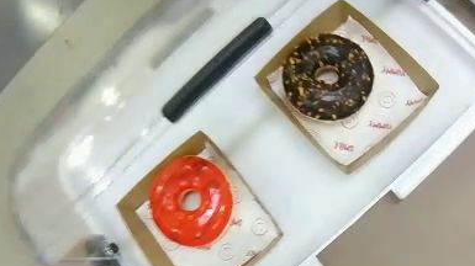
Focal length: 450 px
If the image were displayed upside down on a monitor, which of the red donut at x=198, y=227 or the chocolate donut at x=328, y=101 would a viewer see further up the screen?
the red donut
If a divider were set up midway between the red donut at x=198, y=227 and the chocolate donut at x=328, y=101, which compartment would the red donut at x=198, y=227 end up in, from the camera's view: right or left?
left
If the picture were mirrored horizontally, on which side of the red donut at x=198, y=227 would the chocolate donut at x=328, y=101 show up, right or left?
left
